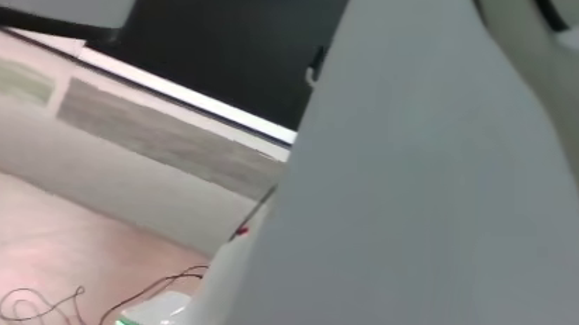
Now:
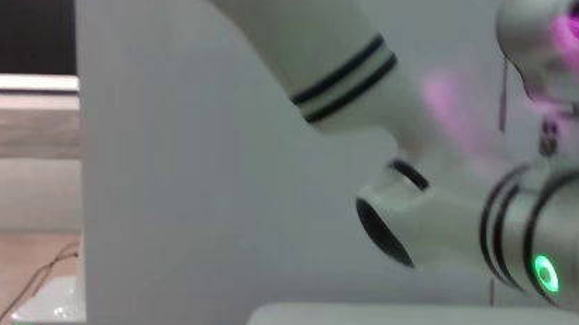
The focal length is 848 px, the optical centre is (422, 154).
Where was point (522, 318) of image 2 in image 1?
out of view
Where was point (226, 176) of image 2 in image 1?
[393, 266]
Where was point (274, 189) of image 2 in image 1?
[433, 296]
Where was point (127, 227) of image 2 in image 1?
[285, 278]
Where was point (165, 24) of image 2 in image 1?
[394, 107]
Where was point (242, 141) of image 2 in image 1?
[421, 238]
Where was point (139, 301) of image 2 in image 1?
out of view
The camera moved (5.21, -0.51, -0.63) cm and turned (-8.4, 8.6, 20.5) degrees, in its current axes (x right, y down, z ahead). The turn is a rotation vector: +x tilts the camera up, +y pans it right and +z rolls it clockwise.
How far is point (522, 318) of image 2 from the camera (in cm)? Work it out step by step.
Same point in image 1: out of view, so can't triangulate
Depth ≈ 72.0 cm
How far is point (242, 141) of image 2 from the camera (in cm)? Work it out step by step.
Same point in image 1: (421, 238)
Lens distortion: small
With the camera's turn undone = (421, 238) rotated by (8.4, -8.6, -20.5) degrees = (303, 134)
Shift in x = 303 - 242 = 61 px
Pixels from centre = 303 - 422 = -119 px
Depth = (focal length * move right - pixels from centre * move ahead) / shift = (848 * 5.21 - (-119) * (-0.63)) / 61 = (4418.08 - 74.97) / 61 = 4343.11 / 61 = 71.2 cm
